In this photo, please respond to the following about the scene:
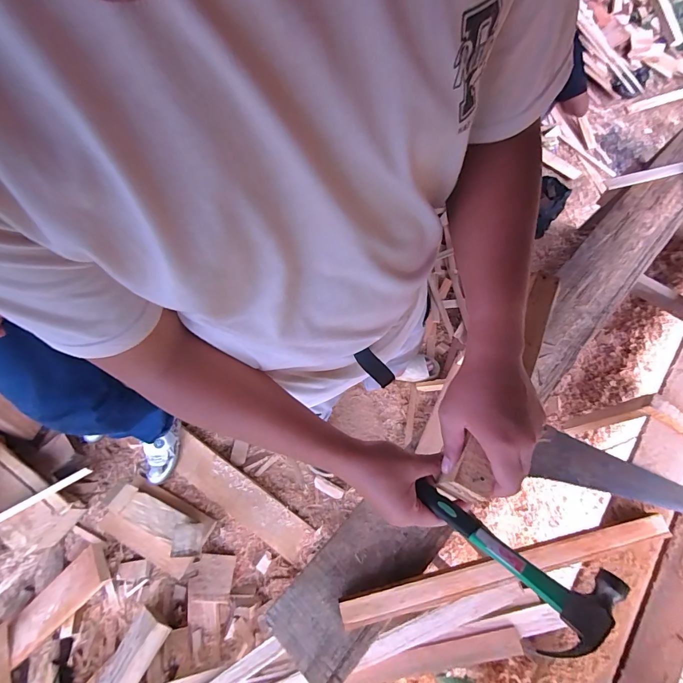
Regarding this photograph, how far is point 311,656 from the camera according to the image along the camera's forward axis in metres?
0.570

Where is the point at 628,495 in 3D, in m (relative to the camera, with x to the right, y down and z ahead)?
(0.538, 0.289, 0.672)

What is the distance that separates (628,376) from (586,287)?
0.451m

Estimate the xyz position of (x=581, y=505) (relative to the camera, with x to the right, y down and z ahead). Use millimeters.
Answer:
(746, 508, 1112)

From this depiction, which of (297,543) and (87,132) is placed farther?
(297,543)

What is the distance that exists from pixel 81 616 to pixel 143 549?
0.262 meters

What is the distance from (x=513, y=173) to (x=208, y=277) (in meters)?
0.323

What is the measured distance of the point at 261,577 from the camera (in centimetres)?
109.2

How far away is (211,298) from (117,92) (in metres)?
0.128

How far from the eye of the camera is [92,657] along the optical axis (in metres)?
1.023

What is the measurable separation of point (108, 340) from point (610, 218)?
3.769 feet

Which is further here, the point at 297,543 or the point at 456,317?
the point at 456,317

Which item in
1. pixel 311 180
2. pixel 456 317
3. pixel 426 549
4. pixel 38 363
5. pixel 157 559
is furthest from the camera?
pixel 456 317

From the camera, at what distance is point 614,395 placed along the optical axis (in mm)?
1077

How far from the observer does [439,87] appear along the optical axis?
8.54 inches

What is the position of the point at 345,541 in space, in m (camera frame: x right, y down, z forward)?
(0.007, 0.356, 0.639)

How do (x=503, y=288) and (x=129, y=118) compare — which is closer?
(x=129, y=118)

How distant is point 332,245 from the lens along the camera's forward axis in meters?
0.274

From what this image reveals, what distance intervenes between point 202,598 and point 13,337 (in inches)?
34.12

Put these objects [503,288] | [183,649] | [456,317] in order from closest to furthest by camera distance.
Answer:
[503,288], [183,649], [456,317]

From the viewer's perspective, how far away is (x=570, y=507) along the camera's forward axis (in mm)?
1104

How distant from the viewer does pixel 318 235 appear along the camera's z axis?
10.38 inches

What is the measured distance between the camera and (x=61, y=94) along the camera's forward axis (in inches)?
6.17
